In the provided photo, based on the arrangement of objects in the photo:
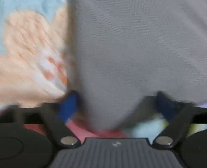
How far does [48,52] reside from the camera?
0.532ft

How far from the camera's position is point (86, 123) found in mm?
148

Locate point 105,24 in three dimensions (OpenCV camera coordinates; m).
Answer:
(0.002, -0.069, 0.178)

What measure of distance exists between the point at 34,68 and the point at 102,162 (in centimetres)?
12.7

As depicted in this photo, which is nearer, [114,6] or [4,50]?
[4,50]

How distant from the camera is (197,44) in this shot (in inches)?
8.46

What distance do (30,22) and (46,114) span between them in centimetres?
13.0

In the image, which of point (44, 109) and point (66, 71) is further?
point (66, 71)

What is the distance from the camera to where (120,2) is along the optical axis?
19.8cm

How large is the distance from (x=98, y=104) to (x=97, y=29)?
0.08 m

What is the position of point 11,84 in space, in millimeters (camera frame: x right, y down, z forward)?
(-90, 4, 141)

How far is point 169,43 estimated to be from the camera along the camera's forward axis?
0.640 feet

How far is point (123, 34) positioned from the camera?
7.03 inches

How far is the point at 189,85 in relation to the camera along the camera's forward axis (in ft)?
0.59

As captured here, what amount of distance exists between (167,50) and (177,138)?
0.487ft

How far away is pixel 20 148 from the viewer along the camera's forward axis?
5.7 cm

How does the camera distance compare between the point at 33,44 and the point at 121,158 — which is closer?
the point at 121,158
